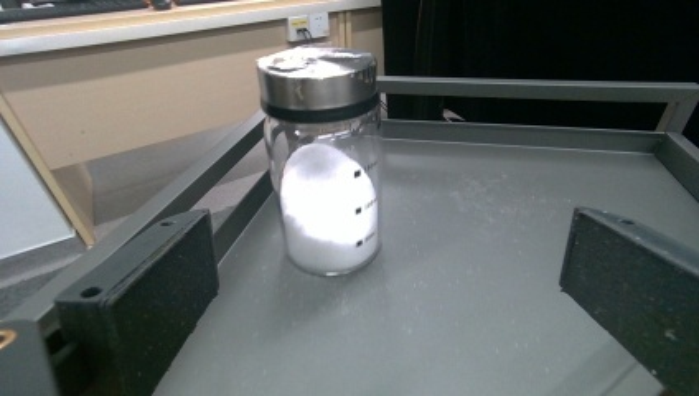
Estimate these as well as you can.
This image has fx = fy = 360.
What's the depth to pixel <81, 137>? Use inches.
Roughly 45.1 inches from the viewpoint.
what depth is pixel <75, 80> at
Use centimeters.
Around 106.6 centimeters.
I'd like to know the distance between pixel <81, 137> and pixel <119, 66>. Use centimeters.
Estimated: 26.2 centimeters.
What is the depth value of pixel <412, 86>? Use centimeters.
Around 31.0 centimeters.
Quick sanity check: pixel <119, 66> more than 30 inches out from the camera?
yes
